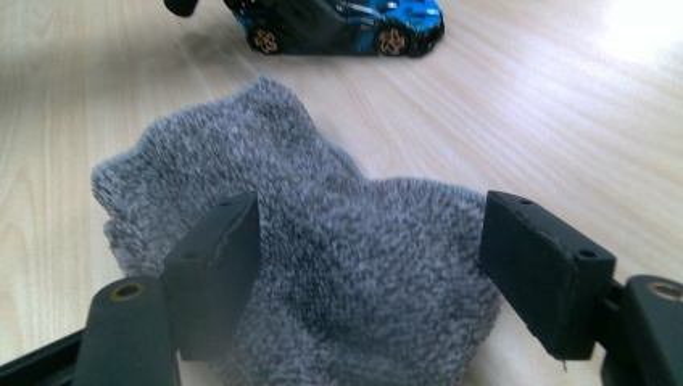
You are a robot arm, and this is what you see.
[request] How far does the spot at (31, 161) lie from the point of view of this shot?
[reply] about 20.8 centimeters
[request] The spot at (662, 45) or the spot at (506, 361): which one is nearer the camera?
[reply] the spot at (506, 361)
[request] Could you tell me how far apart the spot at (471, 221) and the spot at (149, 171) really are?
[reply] about 11.2 centimeters
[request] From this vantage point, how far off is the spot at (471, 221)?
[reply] about 10.9 centimeters
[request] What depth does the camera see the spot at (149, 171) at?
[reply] about 12.6 centimeters
